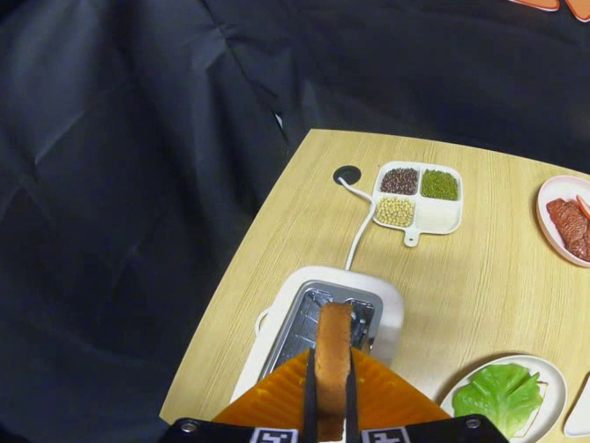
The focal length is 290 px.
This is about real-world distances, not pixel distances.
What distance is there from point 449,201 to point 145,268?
29.94 inches

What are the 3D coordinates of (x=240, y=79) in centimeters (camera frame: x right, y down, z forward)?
(-17.7, -48.6, 76.4)

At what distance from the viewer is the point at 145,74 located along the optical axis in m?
0.585

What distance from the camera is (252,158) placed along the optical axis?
3.100 feet

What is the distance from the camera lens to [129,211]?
2.183 ft

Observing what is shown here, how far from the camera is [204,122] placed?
767 mm

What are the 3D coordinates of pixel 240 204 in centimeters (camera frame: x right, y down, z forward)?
(-19.2, -7.0, 99.9)

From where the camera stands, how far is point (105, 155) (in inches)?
22.46

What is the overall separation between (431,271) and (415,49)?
0.538 meters

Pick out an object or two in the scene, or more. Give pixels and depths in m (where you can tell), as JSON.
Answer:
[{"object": "white toaster", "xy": [380, 299], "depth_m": 0.241}, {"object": "leafy greens", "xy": [500, 396], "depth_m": 0.230}, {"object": "round plate", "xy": [553, 391]}]

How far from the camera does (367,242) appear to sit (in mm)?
473

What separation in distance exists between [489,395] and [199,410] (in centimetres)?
44.0

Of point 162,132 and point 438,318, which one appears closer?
point 438,318

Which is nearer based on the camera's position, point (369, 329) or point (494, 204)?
point (369, 329)

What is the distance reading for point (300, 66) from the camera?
75.6 centimetres

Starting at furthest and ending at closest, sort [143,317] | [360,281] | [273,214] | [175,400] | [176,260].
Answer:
[176,260], [143,317], [273,214], [175,400], [360,281]

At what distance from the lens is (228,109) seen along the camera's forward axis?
0.810m
